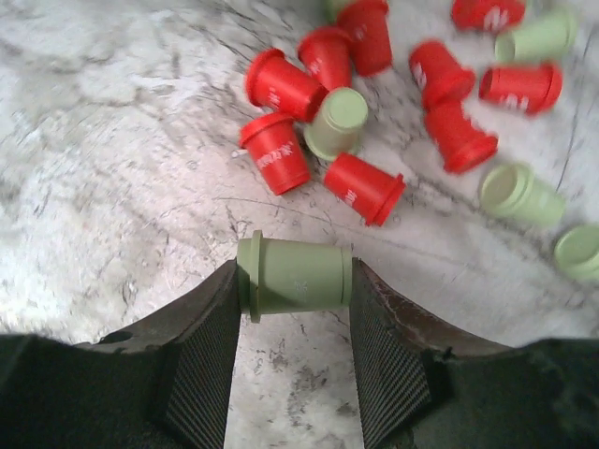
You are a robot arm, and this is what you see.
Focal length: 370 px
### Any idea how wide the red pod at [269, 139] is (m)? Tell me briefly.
Close to 0.028 metres.

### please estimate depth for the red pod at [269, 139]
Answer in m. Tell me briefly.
I'd estimate 0.206 metres.

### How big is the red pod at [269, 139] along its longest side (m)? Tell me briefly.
Roughly 0.044 metres at its longest.

